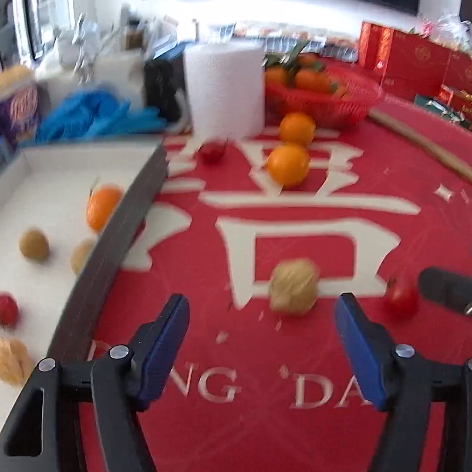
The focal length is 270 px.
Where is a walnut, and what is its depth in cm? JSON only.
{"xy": [294, 288], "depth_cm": 13.4}
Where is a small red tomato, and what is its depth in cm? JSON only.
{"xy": [401, 296], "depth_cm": 13.9}
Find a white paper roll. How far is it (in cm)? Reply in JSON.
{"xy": [224, 89], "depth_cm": 22.8}
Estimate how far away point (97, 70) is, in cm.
22.5
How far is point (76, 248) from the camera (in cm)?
14.0
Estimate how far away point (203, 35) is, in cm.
141.6
